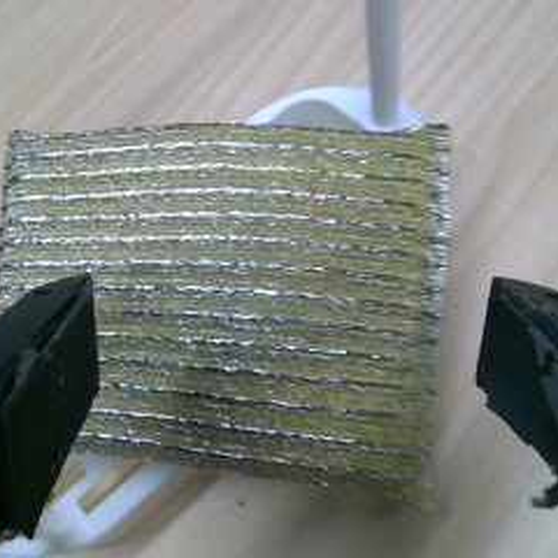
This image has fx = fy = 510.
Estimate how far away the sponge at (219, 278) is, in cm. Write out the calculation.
True size: about 8.3 cm
Opposite edges: (202, 466), (234, 126)
Size in the image = sqrt((234 - 202)^2 + (466 - 126)^2) = 342 px
Depth = focal length * true size / size in the image = 510 * 8.3 / 342 = 12.4 cm
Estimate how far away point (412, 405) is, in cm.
11.4
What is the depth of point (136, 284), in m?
0.12
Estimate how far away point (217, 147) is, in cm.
12.5
